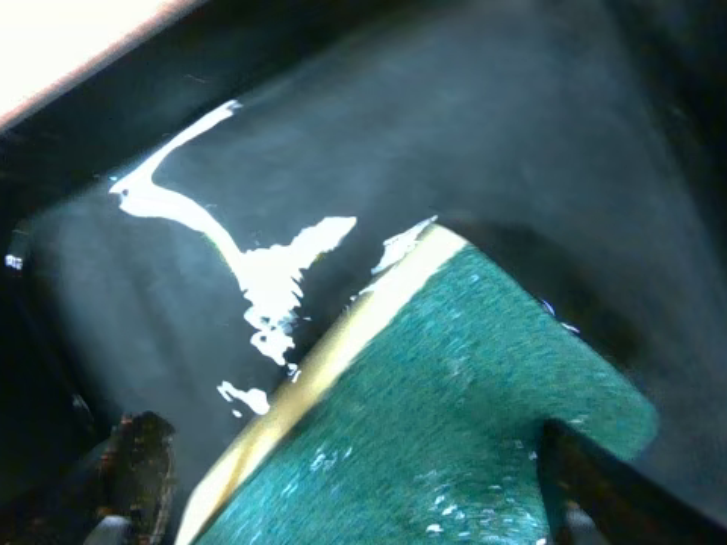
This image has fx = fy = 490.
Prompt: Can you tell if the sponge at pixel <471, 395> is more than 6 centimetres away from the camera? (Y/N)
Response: Y

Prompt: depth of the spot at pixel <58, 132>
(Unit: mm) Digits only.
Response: 112

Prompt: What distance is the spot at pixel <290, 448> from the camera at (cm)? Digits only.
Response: 11.3

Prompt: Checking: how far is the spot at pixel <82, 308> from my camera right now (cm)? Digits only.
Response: 14.4

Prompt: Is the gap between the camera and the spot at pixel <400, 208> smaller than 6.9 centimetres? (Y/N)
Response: N

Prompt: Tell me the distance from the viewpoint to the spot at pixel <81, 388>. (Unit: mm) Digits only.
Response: 147

